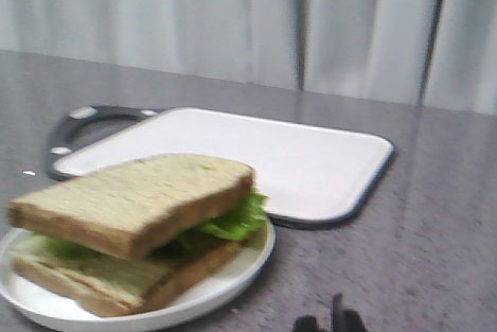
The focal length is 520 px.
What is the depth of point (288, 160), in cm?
55.5
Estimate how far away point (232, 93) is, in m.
0.796
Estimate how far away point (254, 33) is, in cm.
81.9
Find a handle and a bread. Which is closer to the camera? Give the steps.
Handle: at (59, 144), depth ~ 56.1 cm
Bread: at (123, 210), depth ~ 31.5 cm
Depths: 31.5 < 56.1
Closer: bread
